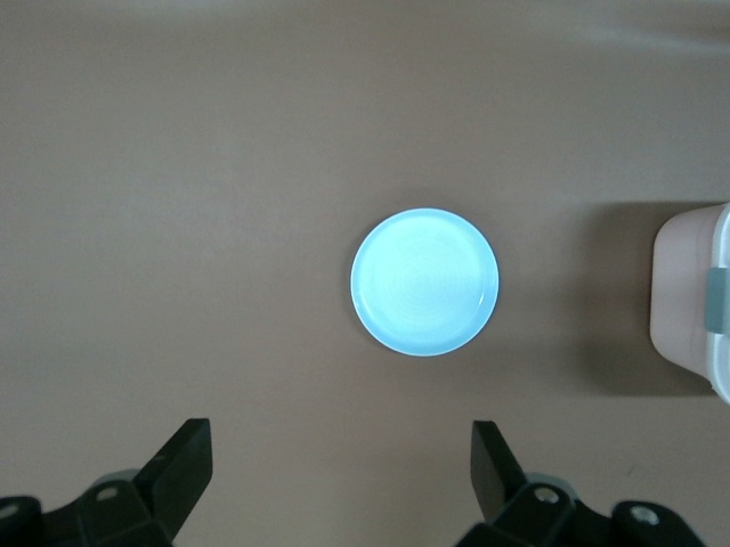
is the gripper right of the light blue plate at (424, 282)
No
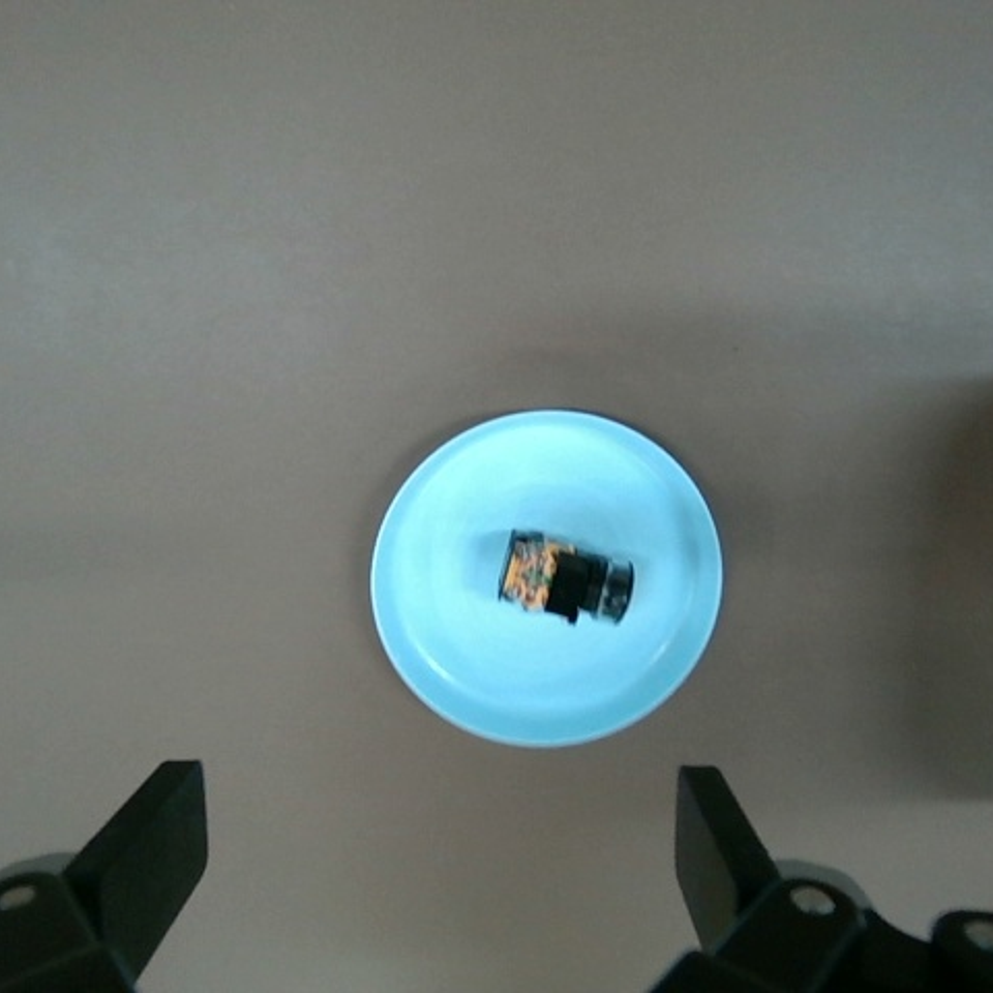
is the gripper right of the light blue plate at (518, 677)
No
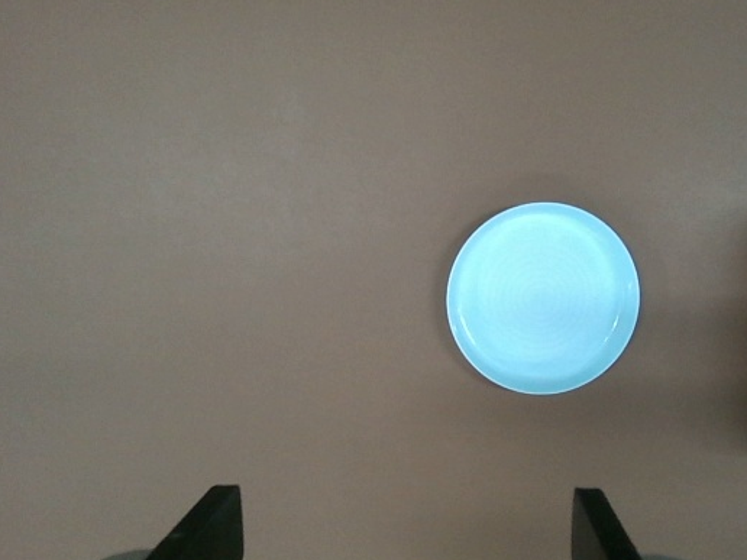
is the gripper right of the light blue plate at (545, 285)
No
